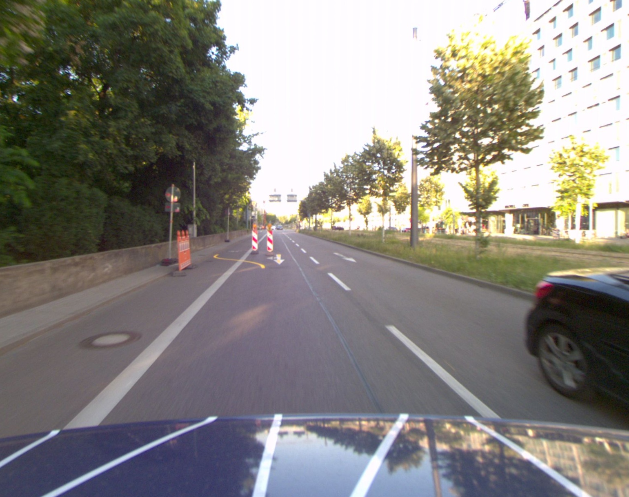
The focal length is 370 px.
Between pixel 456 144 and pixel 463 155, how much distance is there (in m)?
0.37

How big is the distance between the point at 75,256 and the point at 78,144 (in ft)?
10.9

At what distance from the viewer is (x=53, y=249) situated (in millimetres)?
9255

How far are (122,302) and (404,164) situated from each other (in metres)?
17.2

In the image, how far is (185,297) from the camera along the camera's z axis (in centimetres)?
849

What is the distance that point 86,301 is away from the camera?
7505 mm

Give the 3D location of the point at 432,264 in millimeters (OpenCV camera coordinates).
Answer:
(3484, 446, 11793)

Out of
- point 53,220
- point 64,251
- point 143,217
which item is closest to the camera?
point 53,220

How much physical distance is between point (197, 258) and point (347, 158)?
17.7m

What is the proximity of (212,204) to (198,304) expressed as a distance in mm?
19339

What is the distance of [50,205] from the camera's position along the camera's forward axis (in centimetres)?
941

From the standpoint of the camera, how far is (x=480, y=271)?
1105 cm

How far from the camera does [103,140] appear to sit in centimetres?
1104

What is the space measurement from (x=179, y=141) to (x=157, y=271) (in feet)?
16.6

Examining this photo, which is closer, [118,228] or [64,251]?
[64,251]

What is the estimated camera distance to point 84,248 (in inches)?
412

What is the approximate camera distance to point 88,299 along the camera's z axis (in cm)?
770

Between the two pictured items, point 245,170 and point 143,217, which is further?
point 245,170

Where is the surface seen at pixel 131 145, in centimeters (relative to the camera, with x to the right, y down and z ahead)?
(-633, -355, 1200)

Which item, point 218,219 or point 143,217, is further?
point 218,219

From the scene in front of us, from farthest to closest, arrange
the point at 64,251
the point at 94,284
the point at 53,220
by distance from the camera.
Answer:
the point at 64,251
the point at 53,220
the point at 94,284

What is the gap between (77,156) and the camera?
9.77m

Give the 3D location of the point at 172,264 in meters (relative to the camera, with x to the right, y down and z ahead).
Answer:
(-5.31, 0.57, 13.28)
